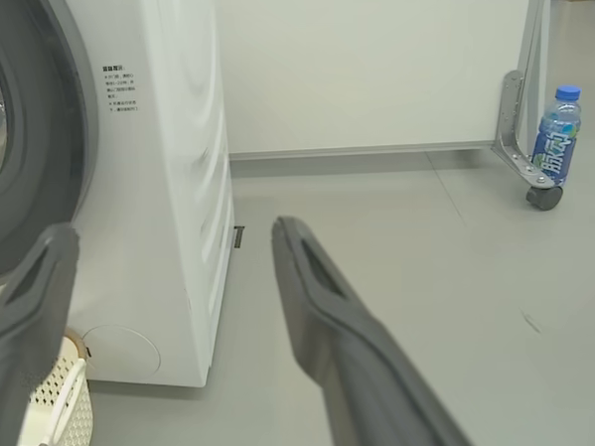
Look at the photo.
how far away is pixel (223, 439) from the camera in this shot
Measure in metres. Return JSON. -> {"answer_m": 0.639}
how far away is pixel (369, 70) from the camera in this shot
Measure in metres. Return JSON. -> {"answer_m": 1.087}
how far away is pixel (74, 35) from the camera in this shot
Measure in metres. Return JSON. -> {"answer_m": 0.393}
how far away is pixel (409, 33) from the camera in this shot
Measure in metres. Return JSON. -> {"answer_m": 1.053}
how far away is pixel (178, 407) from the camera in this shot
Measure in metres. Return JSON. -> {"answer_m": 0.671}
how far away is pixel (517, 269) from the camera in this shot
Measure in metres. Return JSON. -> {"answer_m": 0.928}
